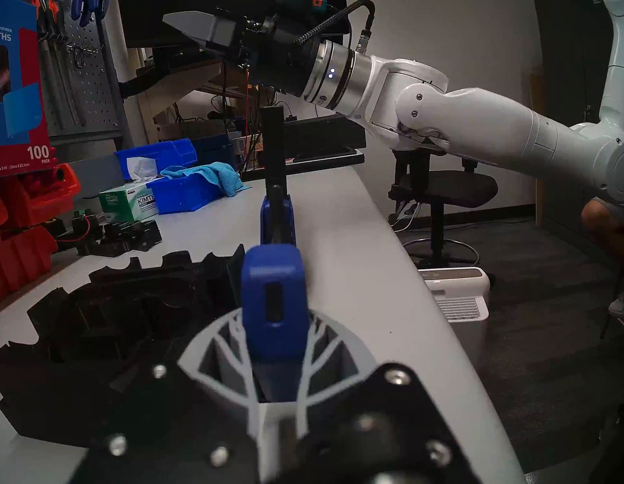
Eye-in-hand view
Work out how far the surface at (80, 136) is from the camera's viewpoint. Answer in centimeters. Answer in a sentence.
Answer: Relative to the camera, the surface at (80, 136) sits at a depth of 61.4 cm.
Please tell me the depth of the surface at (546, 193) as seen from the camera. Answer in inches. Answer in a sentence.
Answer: The surface at (546, 193) sits 89.9 in from the camera.
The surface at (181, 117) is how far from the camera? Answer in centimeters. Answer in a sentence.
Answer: The surface at (181, 117) sits 131.4 cm from the camera.
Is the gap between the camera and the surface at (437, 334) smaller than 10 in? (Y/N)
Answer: Y
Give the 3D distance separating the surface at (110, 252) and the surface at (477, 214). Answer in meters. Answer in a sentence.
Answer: The real-world distance between the surface at (110, 252) and the surface at (477, 214) is approximately 2.782 m.
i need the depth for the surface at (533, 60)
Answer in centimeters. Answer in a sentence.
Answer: The z-distance from the camera to the surface at (533, 60) is 211.6 cm.
